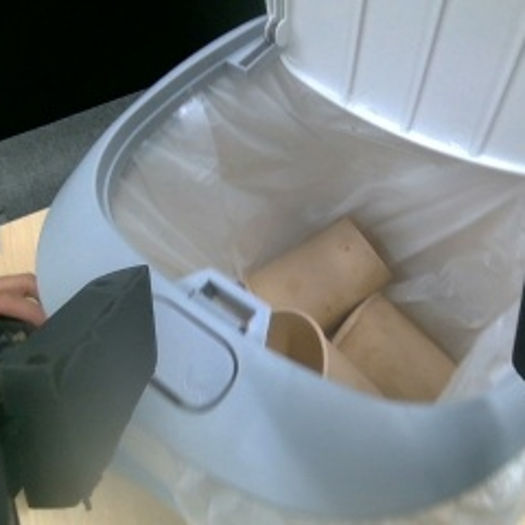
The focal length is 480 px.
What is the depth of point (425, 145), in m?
0.210
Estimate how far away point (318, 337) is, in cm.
23.0
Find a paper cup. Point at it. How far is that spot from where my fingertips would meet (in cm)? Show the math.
Where the fingertips would meet: at (330, 289), depth: about 11.2 cm
Paper cup: at (329, 272), depth: about 30.9 cm
Ahead = object depth - fingertip depth = 30.9 - 11.2 = 19.7 cm
Right of the fingertips: about 1.5 cm
Down from the fingertips: about 0.0 cm
Total distance = sqrt(ahead^2 + right^2 + down^2) = sqrt(19.7^2 + 1.5^2 + 0.0^2) = 19.8 cm
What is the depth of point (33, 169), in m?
1.443
